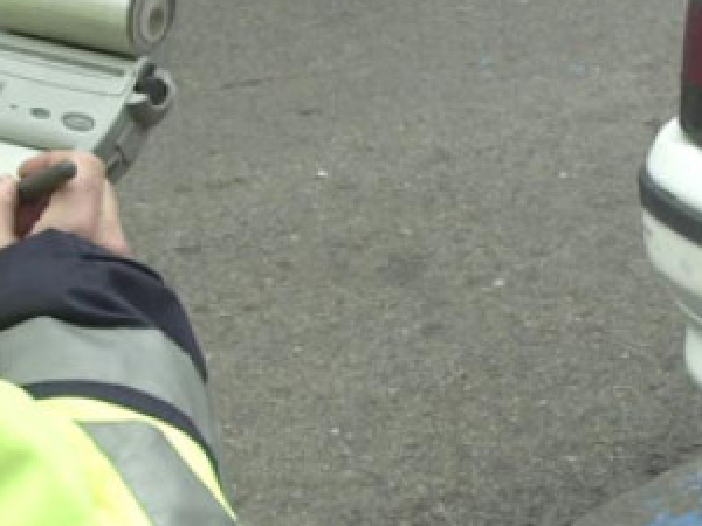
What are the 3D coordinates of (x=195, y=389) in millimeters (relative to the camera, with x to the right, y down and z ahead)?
(-95, 77, 1600)

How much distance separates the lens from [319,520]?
395 centimetres

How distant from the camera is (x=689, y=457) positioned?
4.11m

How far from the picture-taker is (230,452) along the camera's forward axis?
4.15m

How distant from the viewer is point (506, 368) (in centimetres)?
440

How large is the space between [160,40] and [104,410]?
53cm

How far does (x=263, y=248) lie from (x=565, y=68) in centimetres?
114

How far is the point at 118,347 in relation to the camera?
5.05ft

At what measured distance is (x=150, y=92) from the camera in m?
1.92

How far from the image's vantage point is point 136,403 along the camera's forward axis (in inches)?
59.1

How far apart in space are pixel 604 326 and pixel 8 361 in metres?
3.09

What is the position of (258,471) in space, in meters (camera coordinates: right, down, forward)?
(-0.14, 0.33, 4.09)

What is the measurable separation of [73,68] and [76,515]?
0.66 m

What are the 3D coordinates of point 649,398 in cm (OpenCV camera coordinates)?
(49, 22, 430)

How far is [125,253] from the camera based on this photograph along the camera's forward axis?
5.49 ft

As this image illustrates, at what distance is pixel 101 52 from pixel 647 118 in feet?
11.8

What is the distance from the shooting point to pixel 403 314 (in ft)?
15.1
